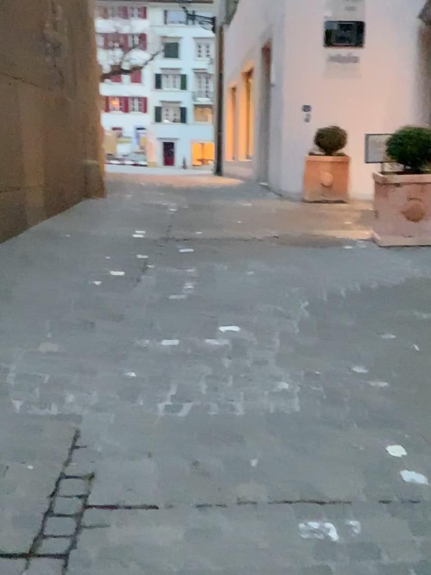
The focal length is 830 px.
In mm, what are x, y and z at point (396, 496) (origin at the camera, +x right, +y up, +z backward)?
(549, -632, -2486)

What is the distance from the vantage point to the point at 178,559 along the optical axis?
2175 millimetres

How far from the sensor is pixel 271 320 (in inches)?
173

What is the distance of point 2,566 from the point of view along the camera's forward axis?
7.02 ft

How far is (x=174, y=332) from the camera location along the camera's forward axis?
419 cm

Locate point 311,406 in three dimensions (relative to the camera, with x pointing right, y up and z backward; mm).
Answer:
(371, -462, -3207)

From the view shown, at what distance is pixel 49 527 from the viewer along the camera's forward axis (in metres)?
2.34

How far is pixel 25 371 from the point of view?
3.59m

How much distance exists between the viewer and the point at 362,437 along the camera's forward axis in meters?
2.92

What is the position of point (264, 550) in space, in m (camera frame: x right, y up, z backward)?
(0.13, -0.70, -2.20)

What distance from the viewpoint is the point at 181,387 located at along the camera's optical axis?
3426mm

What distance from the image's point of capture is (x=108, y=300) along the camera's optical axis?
4.81m
